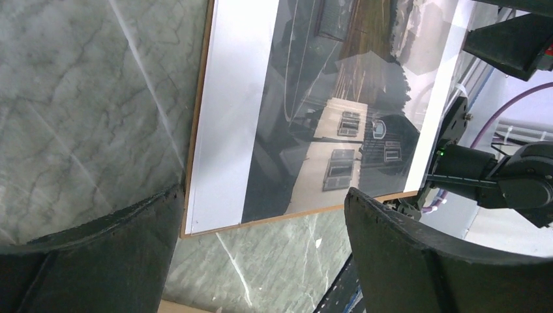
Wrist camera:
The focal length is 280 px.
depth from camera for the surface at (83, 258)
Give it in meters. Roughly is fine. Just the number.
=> 0.07
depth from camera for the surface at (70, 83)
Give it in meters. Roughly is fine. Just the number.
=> 0.11
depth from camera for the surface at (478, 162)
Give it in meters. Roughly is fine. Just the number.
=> 0.34
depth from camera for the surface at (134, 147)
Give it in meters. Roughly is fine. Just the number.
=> 0.13
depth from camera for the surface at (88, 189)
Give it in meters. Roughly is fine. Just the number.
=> 0.12
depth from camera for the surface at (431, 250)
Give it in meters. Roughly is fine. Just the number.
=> 0.07
